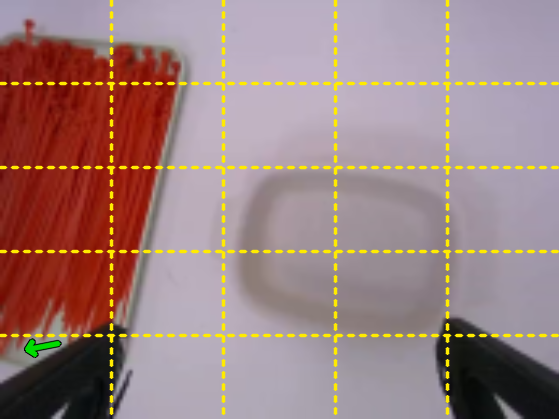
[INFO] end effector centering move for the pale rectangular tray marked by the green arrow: Left by 11.1 inches / down by 8.9 inches
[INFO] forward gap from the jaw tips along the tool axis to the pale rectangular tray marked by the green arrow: 7.9 inches
